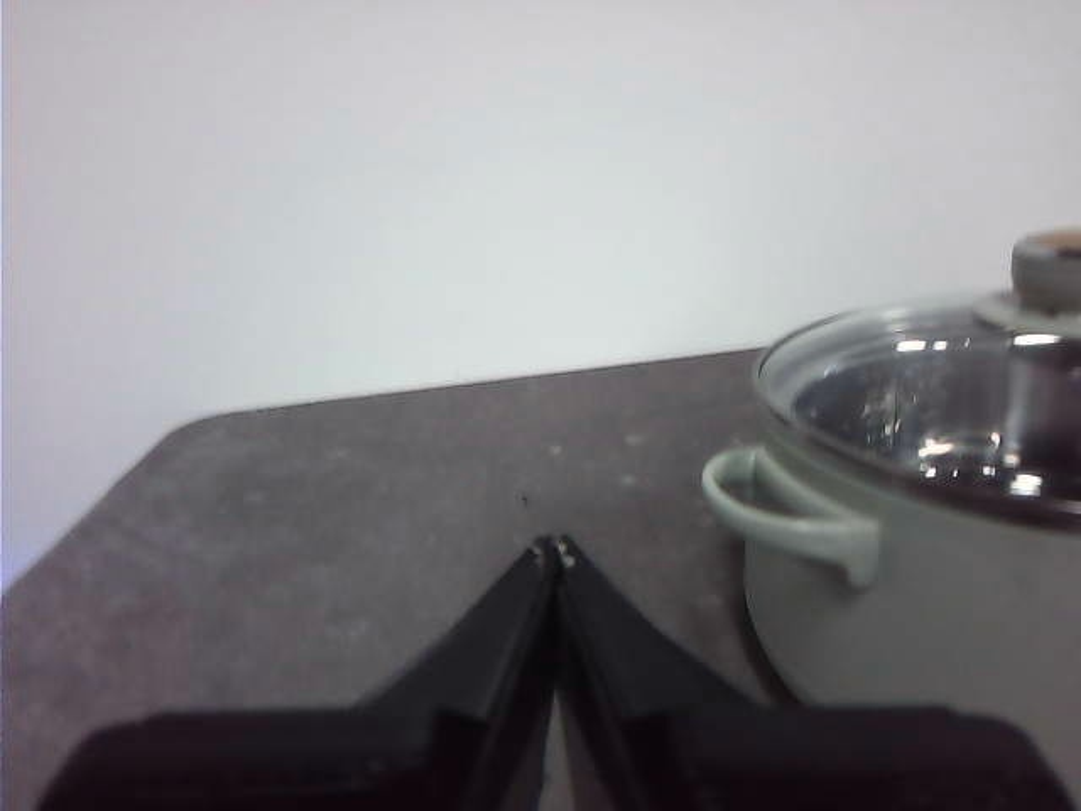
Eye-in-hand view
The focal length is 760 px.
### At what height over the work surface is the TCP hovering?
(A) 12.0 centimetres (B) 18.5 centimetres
(B)

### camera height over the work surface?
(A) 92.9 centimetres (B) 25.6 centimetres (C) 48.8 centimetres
(B)

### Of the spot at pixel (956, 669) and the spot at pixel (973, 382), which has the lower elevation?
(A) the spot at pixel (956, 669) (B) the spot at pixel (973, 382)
(A)

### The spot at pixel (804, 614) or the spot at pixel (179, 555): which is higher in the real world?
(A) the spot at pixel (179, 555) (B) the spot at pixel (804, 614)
(B)

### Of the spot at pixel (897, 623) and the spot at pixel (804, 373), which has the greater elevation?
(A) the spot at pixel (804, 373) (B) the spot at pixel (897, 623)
(A)

